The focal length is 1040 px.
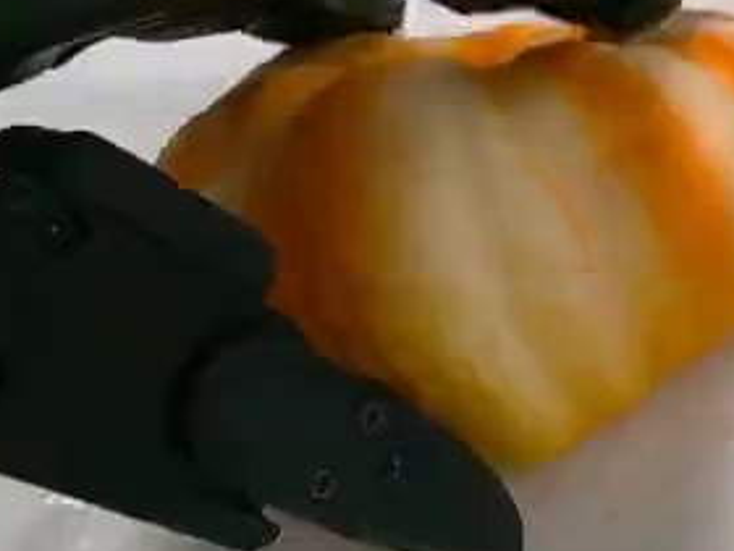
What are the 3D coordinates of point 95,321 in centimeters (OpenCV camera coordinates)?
(-2.3, 0.4, 9.3)

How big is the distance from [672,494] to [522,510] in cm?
2.1

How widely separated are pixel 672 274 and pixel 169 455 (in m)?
0.068

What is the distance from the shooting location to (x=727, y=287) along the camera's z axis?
0.134 metres

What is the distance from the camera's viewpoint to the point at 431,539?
11.4 cm

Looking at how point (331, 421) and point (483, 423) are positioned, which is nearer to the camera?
point (331, 421)

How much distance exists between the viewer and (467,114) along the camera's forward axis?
13.0 centimetres

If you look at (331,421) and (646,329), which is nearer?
(331,421)

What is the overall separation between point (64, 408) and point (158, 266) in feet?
0.048

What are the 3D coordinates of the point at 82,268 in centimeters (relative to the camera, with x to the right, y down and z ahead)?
(-2.4, -0.1, 9.2)

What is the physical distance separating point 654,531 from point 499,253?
0.044 metres

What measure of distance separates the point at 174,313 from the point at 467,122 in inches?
1.97

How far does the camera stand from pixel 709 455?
141 millimetres

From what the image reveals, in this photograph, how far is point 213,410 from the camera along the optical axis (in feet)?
0.320

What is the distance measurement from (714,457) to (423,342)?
4.7 centimetres

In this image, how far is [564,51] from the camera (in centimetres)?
13.7

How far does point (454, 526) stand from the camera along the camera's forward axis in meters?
0.116

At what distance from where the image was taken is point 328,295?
0.423ft

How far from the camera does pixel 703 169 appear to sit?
0.427 feet

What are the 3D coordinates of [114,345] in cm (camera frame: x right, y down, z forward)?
(-2.2, 0.6, 9.4)
